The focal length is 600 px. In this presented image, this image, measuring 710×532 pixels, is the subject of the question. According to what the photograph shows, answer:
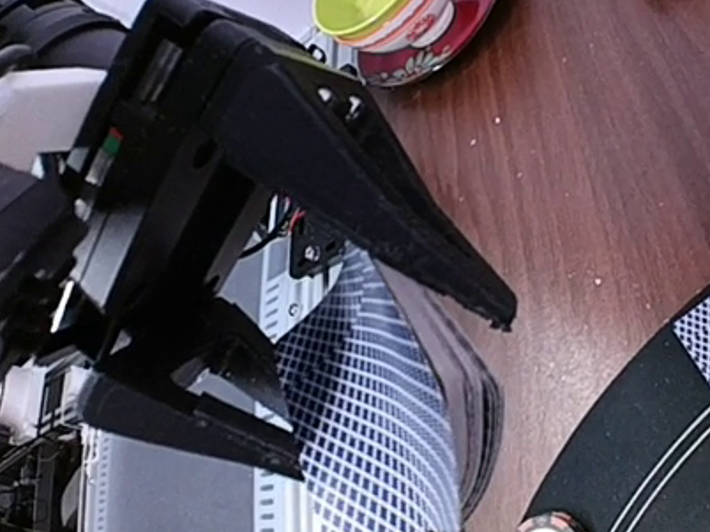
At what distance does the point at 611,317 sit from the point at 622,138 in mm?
101

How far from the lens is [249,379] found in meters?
0.179

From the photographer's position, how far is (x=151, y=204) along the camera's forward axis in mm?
124

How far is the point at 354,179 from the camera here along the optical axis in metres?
0.116

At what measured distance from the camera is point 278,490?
1.365ft

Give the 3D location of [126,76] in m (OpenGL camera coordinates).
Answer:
(-0.050, 0.040, -0.119)

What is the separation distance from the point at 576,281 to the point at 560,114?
0.109m

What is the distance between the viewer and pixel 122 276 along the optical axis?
13.1cm

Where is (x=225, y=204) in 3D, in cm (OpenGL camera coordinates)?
(-3.6, 1.7, -16.5)

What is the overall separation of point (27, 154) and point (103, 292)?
0.036 m

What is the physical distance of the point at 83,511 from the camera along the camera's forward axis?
70.6 centimetres

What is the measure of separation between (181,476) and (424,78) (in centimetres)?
41.7

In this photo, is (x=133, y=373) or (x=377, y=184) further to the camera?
(x=133, y=373)

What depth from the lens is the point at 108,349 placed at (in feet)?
0.503

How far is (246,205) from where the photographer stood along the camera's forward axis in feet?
0.553

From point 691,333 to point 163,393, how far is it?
0.217 m

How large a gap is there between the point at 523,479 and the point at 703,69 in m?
0.237

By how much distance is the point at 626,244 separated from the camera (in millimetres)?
280

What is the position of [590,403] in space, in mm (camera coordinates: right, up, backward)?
(112, -67, -268)

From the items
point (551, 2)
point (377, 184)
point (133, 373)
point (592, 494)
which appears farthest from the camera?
point (551, 2)

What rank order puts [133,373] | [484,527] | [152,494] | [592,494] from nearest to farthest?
[133,373] → [592,494] → [484,527] → [152,494]

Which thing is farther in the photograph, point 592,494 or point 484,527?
point 484,527
